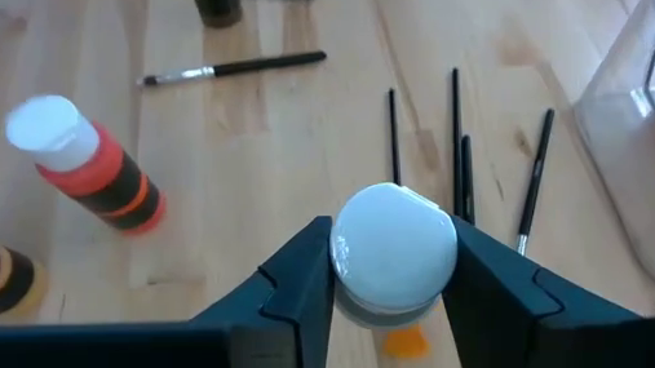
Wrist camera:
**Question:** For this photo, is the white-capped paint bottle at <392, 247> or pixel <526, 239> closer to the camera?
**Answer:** the white-capped paint bottle at <392, 247>

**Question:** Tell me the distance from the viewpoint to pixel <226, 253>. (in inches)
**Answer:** 9.9 inches

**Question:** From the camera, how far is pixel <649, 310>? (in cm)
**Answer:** 23.1 centimetres

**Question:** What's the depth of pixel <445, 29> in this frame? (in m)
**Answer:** 0.327 metres

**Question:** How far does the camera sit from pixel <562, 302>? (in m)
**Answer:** 0.061 metres

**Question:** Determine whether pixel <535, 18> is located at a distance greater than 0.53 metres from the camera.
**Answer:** nope

